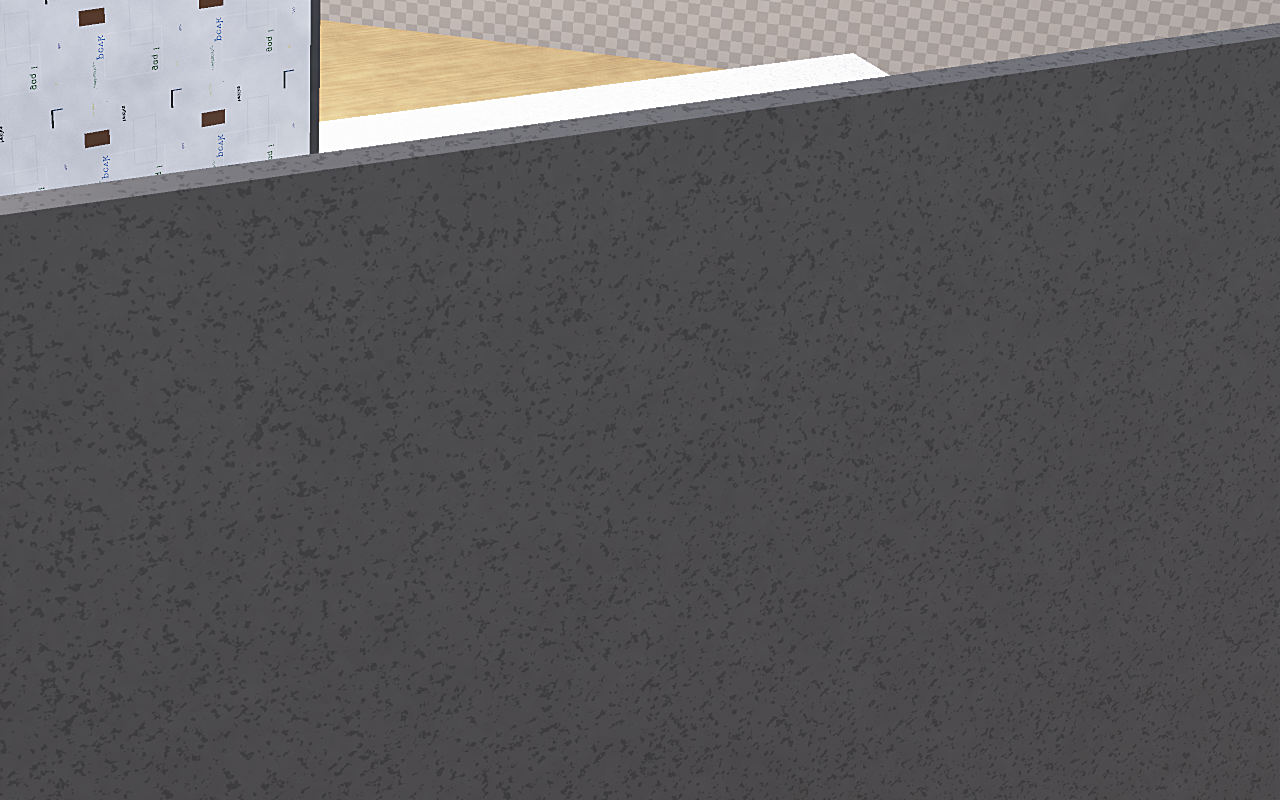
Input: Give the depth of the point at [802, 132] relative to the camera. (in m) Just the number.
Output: 1.19
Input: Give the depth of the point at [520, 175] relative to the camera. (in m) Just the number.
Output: 1.11
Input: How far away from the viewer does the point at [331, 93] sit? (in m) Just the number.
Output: 4.52
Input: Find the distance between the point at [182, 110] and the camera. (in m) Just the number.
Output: 1.69
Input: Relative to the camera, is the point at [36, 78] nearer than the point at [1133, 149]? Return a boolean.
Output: False
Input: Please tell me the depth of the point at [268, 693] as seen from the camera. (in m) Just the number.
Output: 1.19
